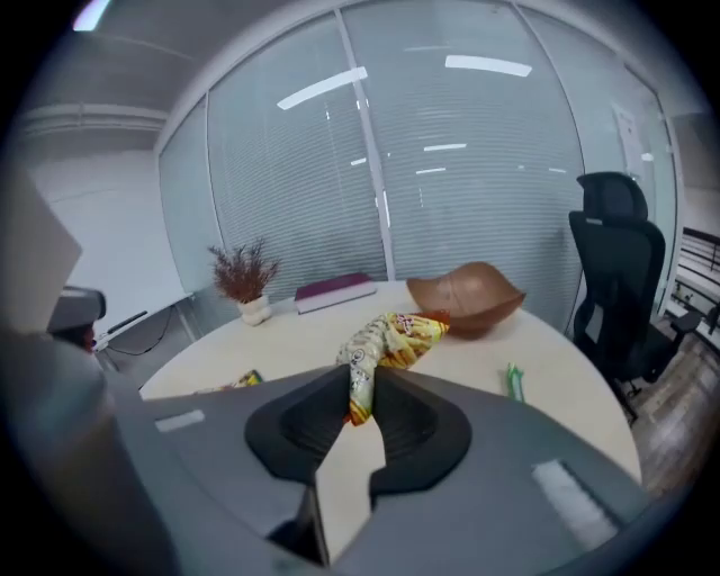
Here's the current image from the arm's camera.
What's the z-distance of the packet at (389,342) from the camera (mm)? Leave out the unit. 113
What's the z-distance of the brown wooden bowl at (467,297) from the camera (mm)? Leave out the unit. 374
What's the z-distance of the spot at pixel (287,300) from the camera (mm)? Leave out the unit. 676
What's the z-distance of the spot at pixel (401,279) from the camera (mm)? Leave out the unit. 783
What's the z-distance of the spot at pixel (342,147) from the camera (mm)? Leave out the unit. 637
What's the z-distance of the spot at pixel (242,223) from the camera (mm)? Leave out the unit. 889
